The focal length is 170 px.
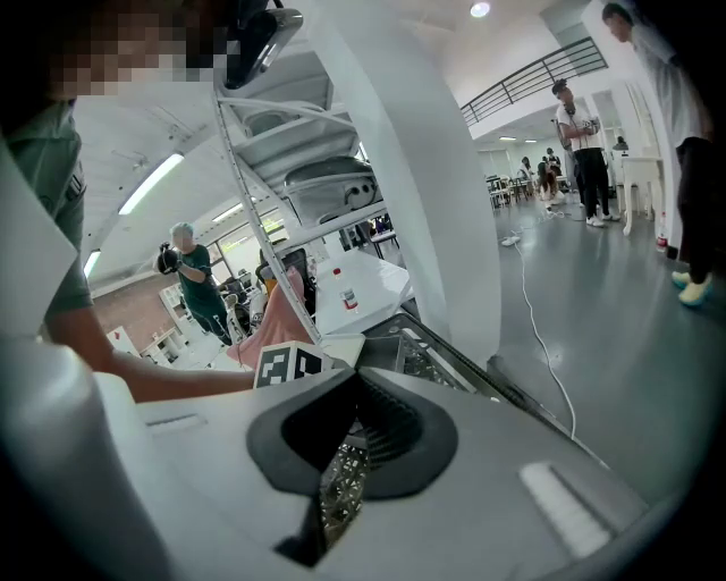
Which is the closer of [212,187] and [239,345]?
[239,345]

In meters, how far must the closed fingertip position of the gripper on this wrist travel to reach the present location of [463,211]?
0.480

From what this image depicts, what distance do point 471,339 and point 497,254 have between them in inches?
12.27

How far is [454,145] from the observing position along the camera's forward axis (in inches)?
13.48

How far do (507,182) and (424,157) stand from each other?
4748mm

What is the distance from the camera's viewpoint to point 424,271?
0.512m

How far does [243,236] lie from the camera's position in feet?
16.599

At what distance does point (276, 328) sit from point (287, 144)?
1.049 meters

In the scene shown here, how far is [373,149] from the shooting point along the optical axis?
1.413 feet

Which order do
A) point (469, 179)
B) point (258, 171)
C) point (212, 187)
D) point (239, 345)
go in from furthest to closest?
1. point (212, 187)
2. point (239, 345)
3. point (258, 171)
4. point (469, 179)

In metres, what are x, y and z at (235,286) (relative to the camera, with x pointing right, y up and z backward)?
(-3.700, -0.004, -4.415)

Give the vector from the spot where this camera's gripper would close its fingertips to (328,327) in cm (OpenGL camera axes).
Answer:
(-14.7, -14.2, -68.9)

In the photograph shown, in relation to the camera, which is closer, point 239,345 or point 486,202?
point 486,202

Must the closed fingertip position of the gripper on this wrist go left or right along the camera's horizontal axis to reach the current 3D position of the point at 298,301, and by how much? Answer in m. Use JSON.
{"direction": "left", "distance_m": 0.231}

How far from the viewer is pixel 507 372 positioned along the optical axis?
548 mm

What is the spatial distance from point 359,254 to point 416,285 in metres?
1.369

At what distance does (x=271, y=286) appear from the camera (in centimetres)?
123.7

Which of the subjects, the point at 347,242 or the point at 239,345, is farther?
the point at 347,242

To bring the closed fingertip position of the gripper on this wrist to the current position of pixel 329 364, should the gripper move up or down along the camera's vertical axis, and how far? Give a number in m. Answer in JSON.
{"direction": "down", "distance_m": 0.062}

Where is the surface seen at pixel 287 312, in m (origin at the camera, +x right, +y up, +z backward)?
(-0.481, -0.173, -1.071)

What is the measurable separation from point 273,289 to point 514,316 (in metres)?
1.453

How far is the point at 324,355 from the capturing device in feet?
0.770

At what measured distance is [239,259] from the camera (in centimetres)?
523.6

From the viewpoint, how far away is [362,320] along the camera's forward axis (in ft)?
2.492

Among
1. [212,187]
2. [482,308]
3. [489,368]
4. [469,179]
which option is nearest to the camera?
[469,179]

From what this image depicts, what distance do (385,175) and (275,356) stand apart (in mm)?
524

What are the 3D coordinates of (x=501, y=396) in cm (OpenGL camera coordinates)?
(24.9, -19.5, -22.1)
